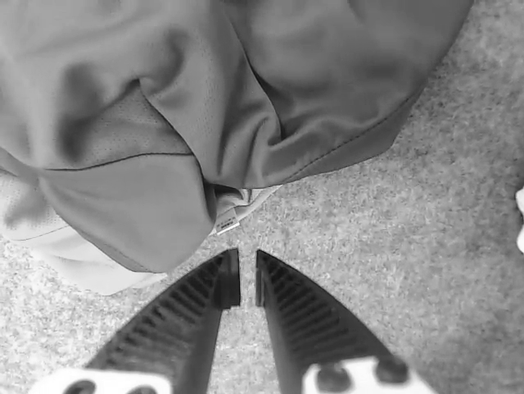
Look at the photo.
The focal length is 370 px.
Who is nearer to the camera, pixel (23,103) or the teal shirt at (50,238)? Pixel (23,103).
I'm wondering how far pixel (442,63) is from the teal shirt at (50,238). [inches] About 8.5 in.
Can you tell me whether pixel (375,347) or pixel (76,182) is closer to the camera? Pixel (375,347).
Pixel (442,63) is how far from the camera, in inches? About 7.5 in.
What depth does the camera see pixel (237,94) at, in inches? About 6.4 in.
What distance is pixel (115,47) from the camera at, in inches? About 5.0 in.
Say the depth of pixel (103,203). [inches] About 6.4 in.
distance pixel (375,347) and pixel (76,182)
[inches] About 5.1 in.
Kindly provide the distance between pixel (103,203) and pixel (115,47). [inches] About 2.7 in.
